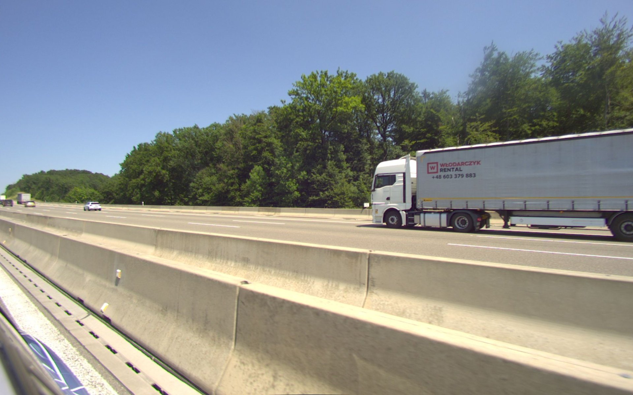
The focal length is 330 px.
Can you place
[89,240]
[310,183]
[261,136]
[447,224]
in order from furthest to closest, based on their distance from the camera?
[261,136], [310,183], [447,224], [89,240]

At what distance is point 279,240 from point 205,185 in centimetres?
6948

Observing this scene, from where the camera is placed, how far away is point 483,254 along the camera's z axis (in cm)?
905

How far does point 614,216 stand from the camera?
12379 millimetres

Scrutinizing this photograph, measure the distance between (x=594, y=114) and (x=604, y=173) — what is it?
5986cm

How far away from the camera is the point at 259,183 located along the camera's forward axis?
66223 millimetres

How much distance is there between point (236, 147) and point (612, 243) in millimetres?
66231

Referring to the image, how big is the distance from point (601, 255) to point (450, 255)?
4.15 metres

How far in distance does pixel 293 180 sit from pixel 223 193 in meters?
20.8

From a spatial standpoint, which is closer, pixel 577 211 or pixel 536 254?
pixel 536 254

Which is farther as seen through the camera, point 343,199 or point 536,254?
point 343,199

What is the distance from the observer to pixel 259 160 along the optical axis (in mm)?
70065

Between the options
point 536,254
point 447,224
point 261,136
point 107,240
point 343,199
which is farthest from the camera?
point 261,136

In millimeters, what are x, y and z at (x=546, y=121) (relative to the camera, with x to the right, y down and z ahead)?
(48369, -15040, 67707)

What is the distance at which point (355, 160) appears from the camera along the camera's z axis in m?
70.1

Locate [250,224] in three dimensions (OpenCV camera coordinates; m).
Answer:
(-4.20, 1.87, 22.64)

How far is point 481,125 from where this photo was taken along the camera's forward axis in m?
46.6

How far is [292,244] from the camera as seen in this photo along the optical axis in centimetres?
1150

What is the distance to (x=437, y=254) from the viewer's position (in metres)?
9.08

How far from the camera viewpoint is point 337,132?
2838 inches

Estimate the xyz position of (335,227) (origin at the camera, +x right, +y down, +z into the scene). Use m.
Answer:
(1.41, 1.80, 19.29)

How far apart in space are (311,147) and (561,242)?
56502 mm

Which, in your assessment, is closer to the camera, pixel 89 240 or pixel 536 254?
pixel 536 254
